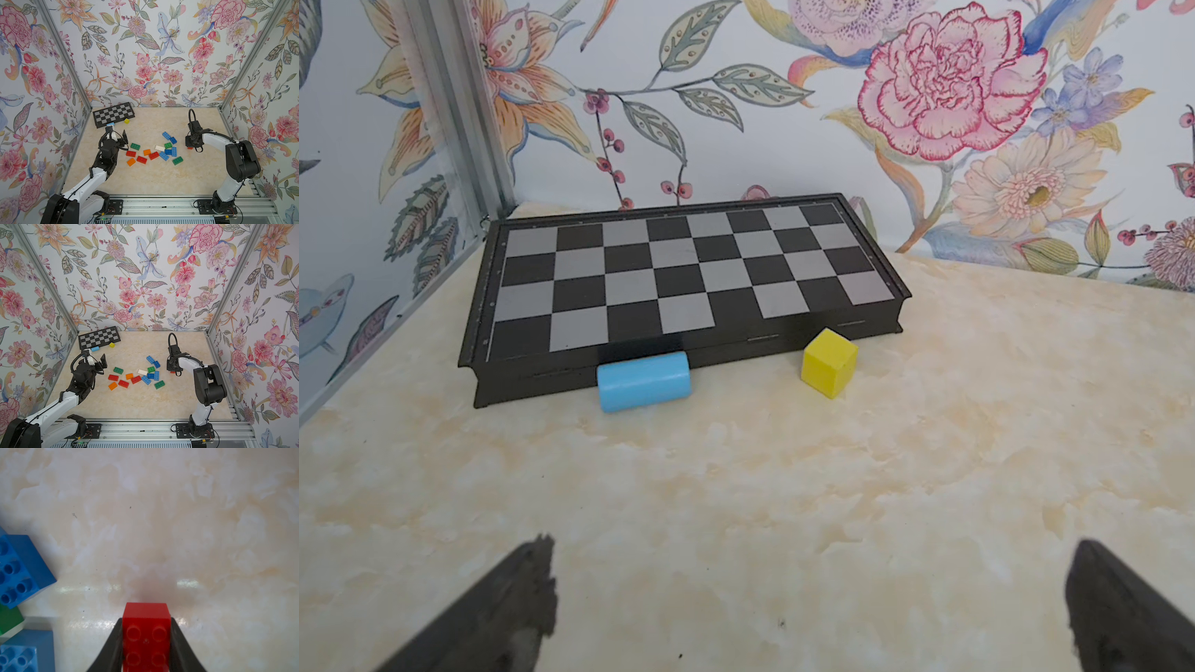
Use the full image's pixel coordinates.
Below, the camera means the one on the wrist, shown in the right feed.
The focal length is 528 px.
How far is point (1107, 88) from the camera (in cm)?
45.7
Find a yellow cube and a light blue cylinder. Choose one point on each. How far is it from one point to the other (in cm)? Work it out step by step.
Yellow cube: at (829, 361), depth ≈ 36.6 cm
Light blue cylinder: at (644, 381), depth ≈ 34.2 cm
Difference in the image plane ≈ 12.1 cm
Depth difference = 36.6 − 34.2 = 2.4 cm
Straight-line distance = √(difference in the image plane² + depth difference²) = √(12.1² + 2.4²) = 12.3 cm
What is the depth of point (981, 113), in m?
0.476
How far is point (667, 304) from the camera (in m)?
0.380
